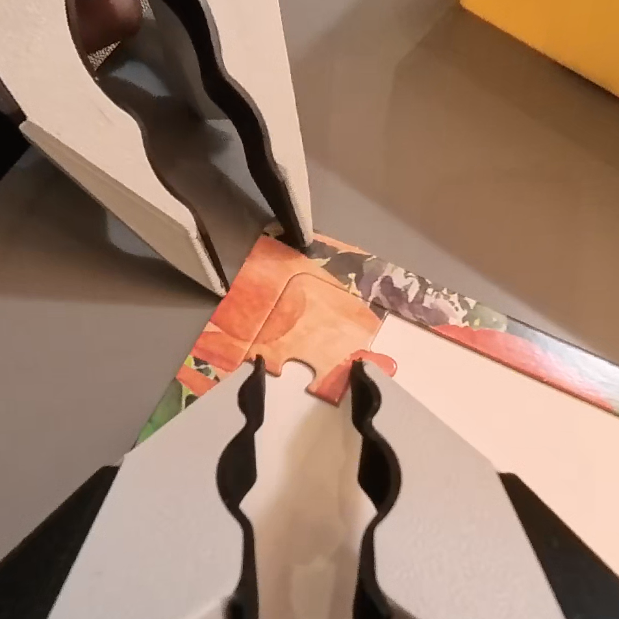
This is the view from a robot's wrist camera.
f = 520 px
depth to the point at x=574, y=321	0.163 metres.
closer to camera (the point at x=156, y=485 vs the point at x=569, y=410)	The point at x=156, y=485.
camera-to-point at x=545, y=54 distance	0.206 metres.
